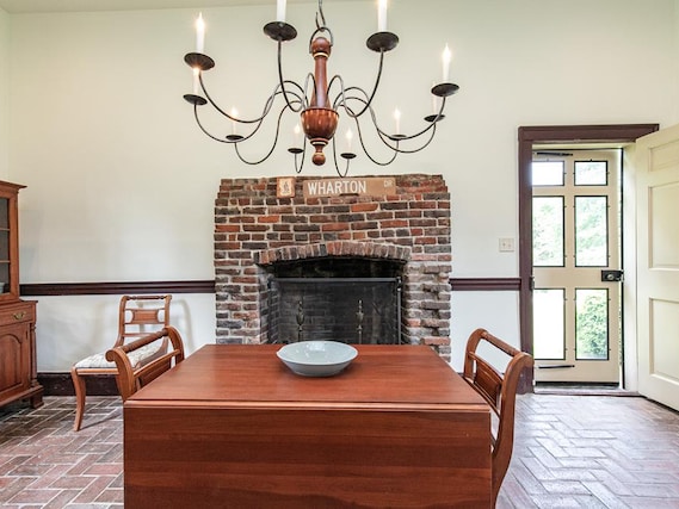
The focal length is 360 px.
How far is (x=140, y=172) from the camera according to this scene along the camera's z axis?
2.67m

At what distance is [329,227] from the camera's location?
2.56m

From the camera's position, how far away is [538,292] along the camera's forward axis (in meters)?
2.93

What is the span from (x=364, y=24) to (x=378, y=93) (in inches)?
20.4

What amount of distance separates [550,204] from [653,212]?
62cm

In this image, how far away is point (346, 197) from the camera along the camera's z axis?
2.56 meters

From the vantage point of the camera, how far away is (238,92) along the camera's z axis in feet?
8.78

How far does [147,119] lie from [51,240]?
1.19 meters

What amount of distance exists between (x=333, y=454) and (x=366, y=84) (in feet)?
8.23

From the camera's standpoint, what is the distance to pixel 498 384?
46.7 inches

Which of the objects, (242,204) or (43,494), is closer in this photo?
(43,494)

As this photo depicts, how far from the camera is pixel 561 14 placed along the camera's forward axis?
2703 mm

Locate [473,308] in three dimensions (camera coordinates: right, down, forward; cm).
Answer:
(100, 40, 271)

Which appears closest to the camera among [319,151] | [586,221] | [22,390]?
[319,151]

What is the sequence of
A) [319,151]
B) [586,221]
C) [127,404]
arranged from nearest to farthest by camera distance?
[127,404] < [319,151] < [586,221]

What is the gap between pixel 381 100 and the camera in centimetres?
270

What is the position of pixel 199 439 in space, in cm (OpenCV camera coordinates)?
(-41, 54, 102)

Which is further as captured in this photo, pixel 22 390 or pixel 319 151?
pixel 22 390

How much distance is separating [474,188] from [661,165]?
1.21 meters

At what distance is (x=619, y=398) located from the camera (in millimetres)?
2672

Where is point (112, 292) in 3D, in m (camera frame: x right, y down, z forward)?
(-1.75, 0.29, 2.66)

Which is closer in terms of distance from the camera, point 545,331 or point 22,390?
point 22,390

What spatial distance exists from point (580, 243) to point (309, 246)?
7.05 feet
